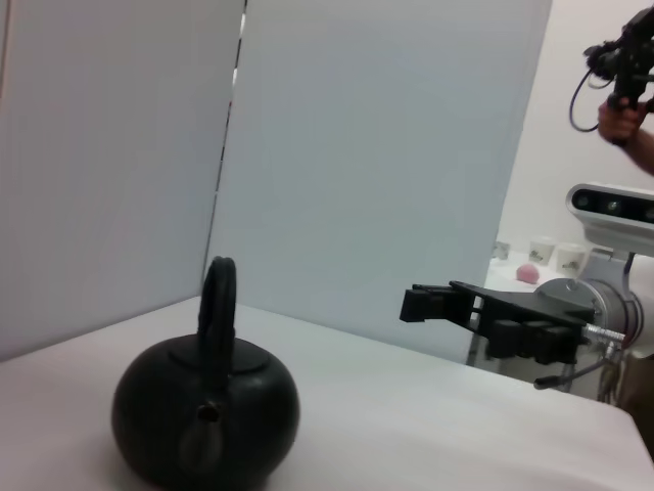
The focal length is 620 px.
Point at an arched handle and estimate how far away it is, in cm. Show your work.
Location: (217, 332)
Opposite edges: (215, 386), (218, 257)
Apparent size = sqrt((218 - 215)**2 + (386 - 257)**2) = 129 px
True size ~ 8.7 cm
Distance = focal length * true size / apparent size = 620 * 8.7 / 129 = 41.8 cm
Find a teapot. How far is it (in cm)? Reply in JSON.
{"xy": [205, 413], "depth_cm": 36.7}
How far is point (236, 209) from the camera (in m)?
0.899
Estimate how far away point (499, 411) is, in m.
0.673
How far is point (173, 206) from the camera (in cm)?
79.4
